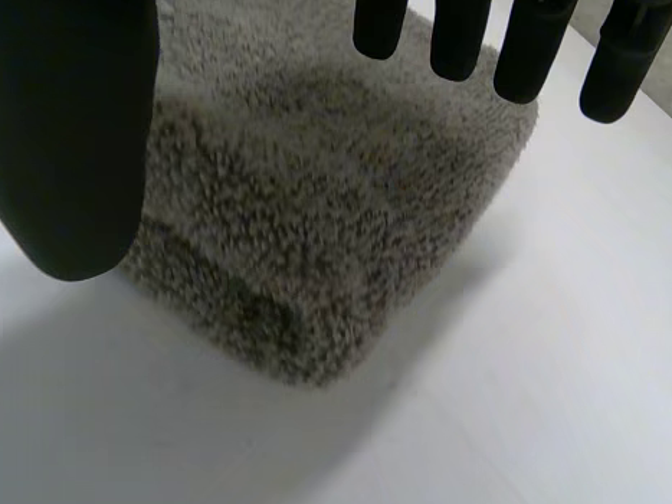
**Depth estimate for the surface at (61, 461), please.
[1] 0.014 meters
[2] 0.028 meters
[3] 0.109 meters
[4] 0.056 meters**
3

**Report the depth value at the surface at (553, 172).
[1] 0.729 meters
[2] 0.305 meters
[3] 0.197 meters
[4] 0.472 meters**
2

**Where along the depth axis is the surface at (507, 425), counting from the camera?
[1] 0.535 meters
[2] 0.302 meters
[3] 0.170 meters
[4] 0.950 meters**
3

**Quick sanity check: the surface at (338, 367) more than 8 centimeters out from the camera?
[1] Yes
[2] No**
1

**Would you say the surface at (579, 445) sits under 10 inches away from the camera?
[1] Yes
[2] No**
1

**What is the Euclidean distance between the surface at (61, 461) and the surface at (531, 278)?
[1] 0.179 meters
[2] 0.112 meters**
1

